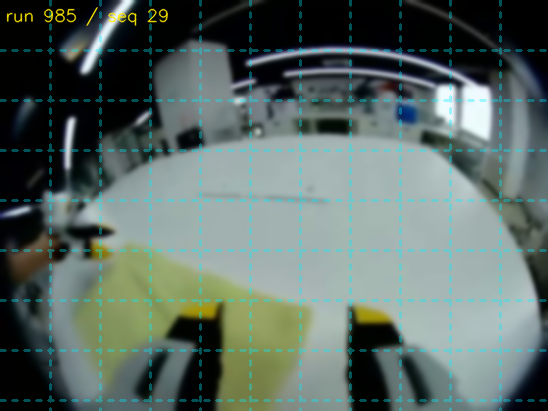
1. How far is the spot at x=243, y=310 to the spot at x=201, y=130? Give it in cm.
approx. 276.1 centimeters
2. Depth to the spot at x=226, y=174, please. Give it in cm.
approx. 48.8 centimeters
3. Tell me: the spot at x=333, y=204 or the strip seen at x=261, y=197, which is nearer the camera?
the spot at x=333, y=204
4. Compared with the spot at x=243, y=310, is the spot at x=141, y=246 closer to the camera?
no
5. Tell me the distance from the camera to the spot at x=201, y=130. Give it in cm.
approx. 222.1 centimeters
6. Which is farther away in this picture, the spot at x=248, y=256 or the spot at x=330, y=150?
the spot at x=330, y=150
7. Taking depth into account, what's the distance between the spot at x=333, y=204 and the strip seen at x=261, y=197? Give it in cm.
approx. 13.7 centimeters
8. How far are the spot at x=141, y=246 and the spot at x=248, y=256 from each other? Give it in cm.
approx. 23.1 centimeters
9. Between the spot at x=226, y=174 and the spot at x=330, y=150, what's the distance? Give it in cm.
approx. 34.5 centimeters
